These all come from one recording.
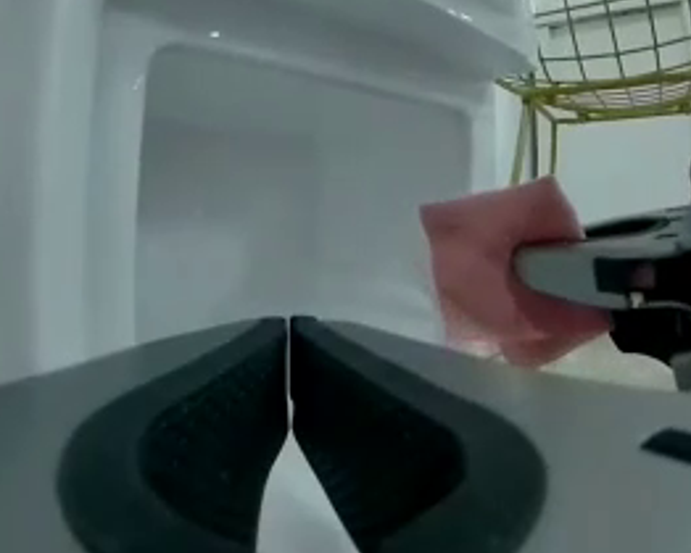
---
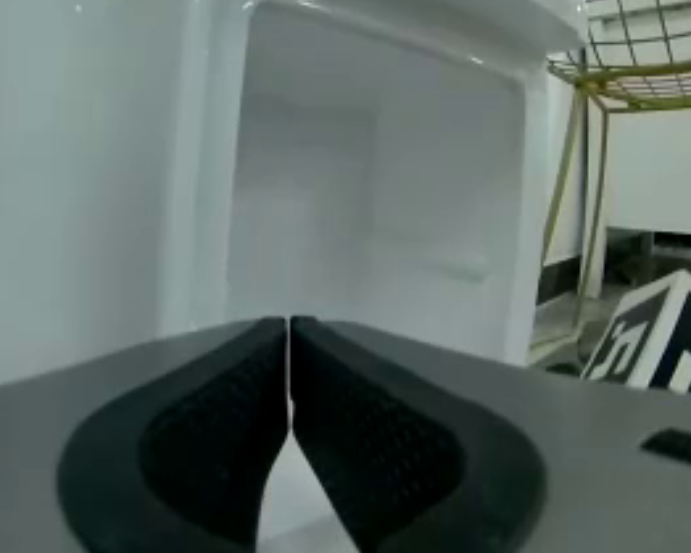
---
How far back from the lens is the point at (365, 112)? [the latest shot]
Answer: 377 mm from the camera.
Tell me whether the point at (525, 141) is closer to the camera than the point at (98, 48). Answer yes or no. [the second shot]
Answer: No
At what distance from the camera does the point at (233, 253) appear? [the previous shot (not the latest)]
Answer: Estimated at 343 mm.
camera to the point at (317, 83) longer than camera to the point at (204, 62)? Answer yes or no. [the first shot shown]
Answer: Yes
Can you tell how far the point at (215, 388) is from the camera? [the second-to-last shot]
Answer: It's 83 mm away.
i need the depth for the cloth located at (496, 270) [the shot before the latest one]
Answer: It's roughly 258 mm from the lens.
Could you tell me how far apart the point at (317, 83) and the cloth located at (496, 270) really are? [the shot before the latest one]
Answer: Roughly 162 mm.
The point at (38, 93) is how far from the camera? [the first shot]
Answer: Close to 69 mm.
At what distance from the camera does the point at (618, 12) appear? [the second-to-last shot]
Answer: Around 797 mm.
